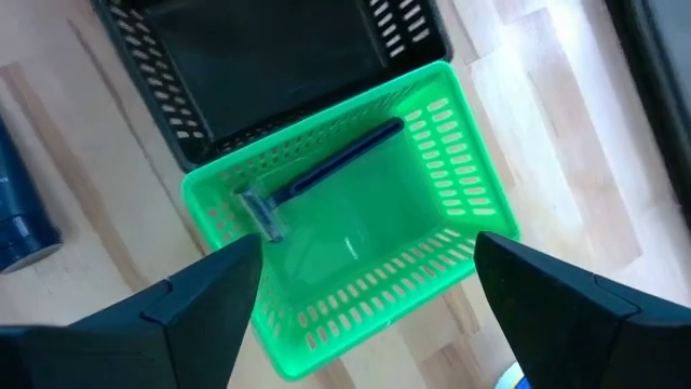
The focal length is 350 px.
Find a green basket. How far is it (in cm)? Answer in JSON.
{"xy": [373, 254], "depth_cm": 24.2}
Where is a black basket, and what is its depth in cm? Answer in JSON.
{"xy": [241, 65], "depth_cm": 21.7}
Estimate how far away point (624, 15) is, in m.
0.283
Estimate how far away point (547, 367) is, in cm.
7.7
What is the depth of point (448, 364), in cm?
25.9
